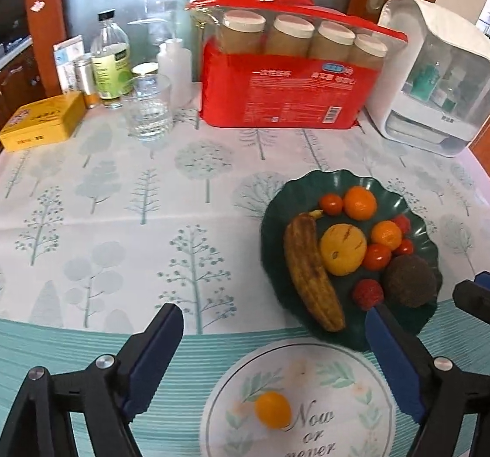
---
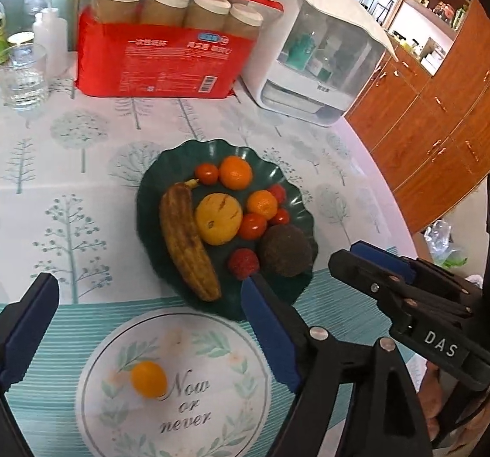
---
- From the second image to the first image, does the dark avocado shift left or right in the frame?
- right
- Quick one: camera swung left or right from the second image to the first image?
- left
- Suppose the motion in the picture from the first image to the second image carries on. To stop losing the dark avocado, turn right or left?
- left
